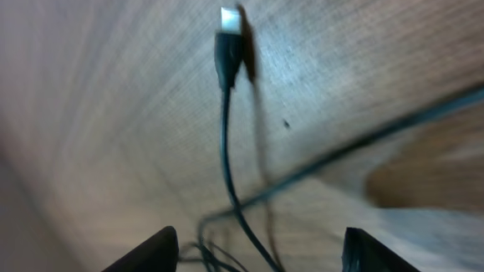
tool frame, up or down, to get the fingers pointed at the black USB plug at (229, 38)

In the gripper's frame, the vertical direction toward the black USB plug at (229, 38) is up.

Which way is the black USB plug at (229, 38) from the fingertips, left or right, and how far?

My estimate is 13 mm left.

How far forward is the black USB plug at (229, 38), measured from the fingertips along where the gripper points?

The black USB plug at (229, 38) is 36 mm ahead.

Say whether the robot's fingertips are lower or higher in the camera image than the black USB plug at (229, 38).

In the camera image, the robot's fingertips appear lower than the black USB plug at (229, 38).

